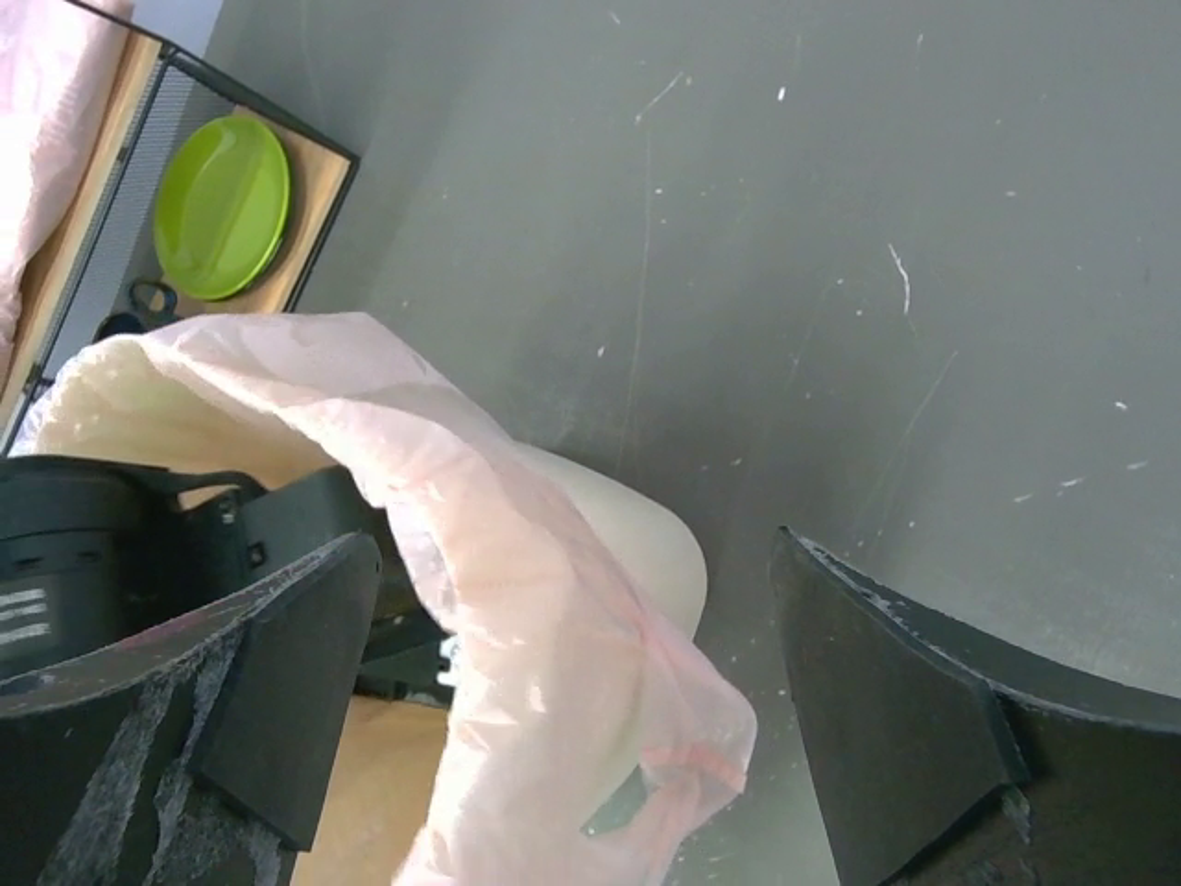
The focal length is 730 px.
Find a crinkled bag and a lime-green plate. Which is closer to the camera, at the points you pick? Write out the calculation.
Crinkled bag: pixel (580, 674), depth ~ 19.6 cm
Lime-green plate: pixel (224, 202), depth ~ 58.9 cm
Depths: 19.6 < 58.9
Closer: crinkled bag
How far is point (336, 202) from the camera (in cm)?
57.2
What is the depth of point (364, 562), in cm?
14.1
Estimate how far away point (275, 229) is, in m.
0.56
